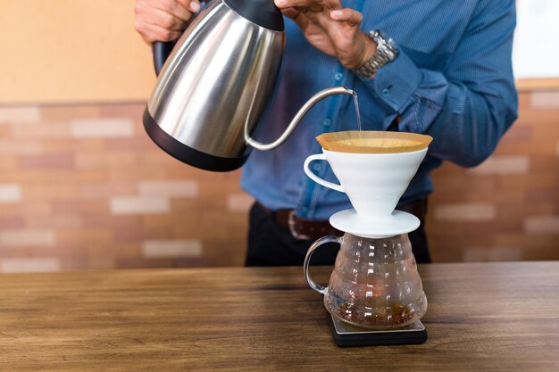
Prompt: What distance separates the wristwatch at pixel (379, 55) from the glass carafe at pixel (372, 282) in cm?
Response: 37.5 centimetres

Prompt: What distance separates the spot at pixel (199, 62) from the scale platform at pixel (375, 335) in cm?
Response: 39.9 centimetres

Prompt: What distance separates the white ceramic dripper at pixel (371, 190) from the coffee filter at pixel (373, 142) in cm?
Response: 8.2 centimetres

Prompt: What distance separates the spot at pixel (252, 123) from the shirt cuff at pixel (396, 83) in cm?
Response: 23.6 centimetres

